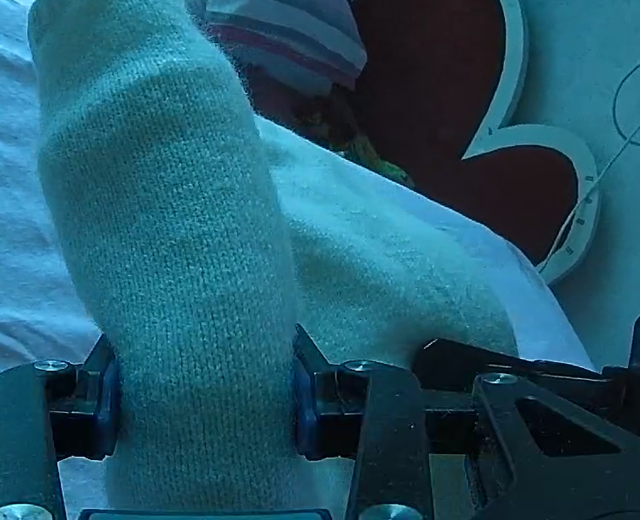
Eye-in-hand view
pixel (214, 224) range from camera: 122 mm
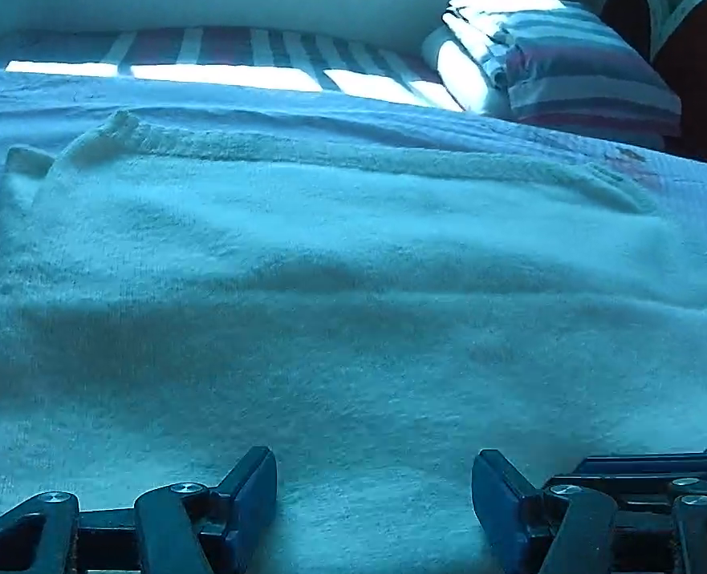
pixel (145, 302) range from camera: 193 mm
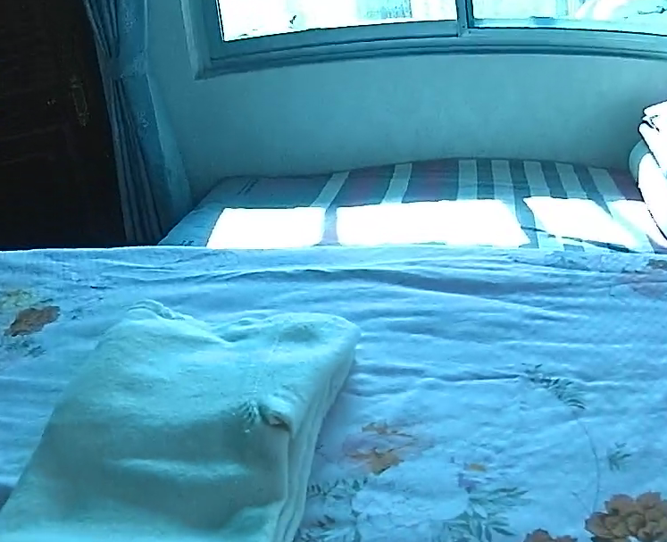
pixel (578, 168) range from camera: 1966 mm
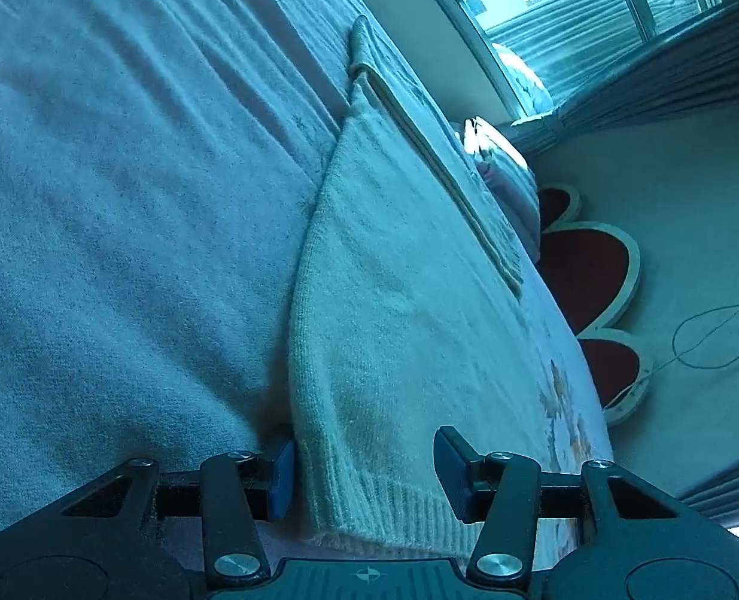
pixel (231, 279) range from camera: 158 mm
